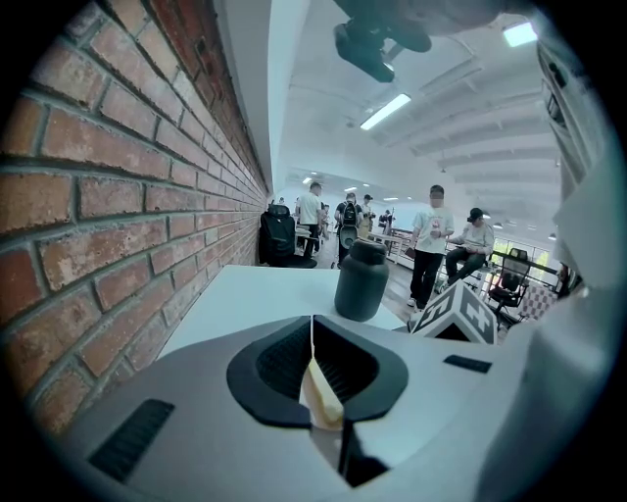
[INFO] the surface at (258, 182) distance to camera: 1.42 m.
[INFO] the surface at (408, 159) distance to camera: 3.35 m.
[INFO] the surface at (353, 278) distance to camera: 0.36 m.
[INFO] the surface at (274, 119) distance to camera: 0.70 m.
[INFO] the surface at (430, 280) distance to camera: 1.59 m.
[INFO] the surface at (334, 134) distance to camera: 2.95 m.
